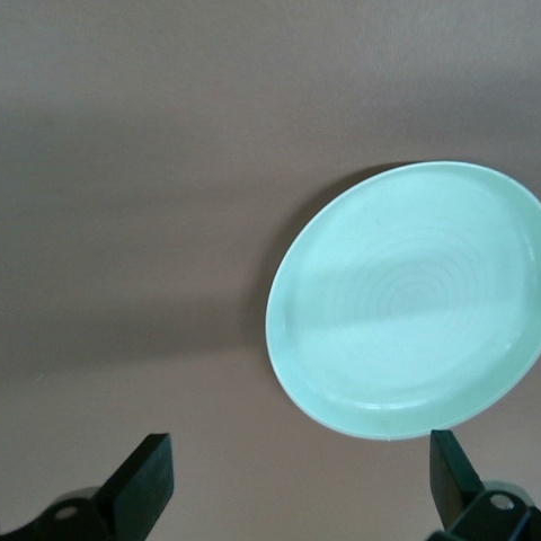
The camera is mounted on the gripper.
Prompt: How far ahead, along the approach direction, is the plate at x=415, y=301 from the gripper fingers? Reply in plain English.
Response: Only counting the approach direction, the plate at x=415, y=301 is forward of the fingertip plane by 0.115 m.

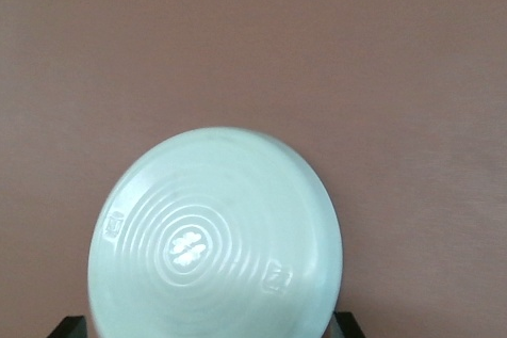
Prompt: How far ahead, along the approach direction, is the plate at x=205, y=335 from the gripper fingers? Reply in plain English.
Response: Only counting the approach direction, the plate at x=205, y=335 is forward of the fingertip plane by 0.078 m.

